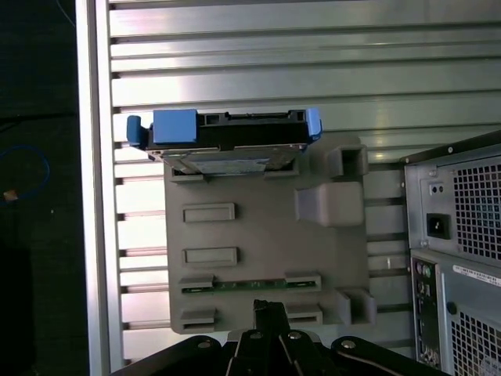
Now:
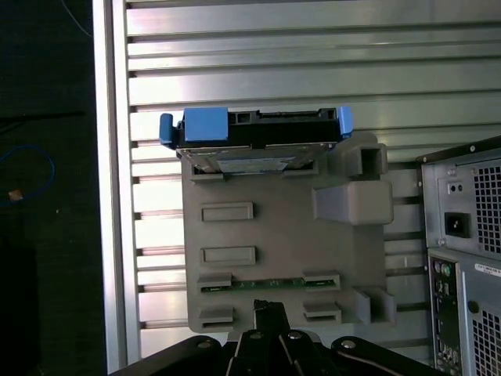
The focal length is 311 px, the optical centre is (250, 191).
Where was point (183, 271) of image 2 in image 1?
[166, 272]
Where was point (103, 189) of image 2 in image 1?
[86, 190]
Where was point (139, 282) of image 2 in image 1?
[122, 283]
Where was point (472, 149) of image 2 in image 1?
[450, 150]
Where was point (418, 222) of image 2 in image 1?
[401, 222]
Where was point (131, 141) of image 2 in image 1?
[114, 142]
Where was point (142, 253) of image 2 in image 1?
[125, 254]
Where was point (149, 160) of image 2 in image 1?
[133, 161]
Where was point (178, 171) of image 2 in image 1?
[161, 172]
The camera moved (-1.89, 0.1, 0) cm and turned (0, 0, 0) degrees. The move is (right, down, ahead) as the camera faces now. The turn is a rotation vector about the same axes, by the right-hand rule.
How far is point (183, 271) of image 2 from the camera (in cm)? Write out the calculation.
Match in image 1: (166, 272)
Lens distortion: small
With the camera's turn undone = (166, 272) rotated by (0, 0, 0) degrees = (166, 272)
Parallax in x = 166 − 183 = -17 px
Pixels from centre = 166 − 250 = -84 px
Depth = (focal length × move right − pixels from centre × move ahead) / parallax = (311 × (-1.89) − (-84) × 0) / (-17) = (-587.79 − 0) / (-17) = -587.79 / (-17) = 34.6 cm
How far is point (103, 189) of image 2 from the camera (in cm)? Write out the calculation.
Match in image 1: (86, 190)
Lens distortion: small
With the camera's turn undone = (86, 190) rotated by (0, 0, 0) degrees = (86, 190)
Parallax in x = 86 − 103 = -17 px
Pixels from centre = 86 − 250 = -164 px
Depth = (focal length × move right − pixels from centre × move ahead) / parallax = (311 × (-1.89) − (-164) × 0) / (-17) = (-587.79 − 0) / (-17) = -587.79 / (-17) = 34.6 cm
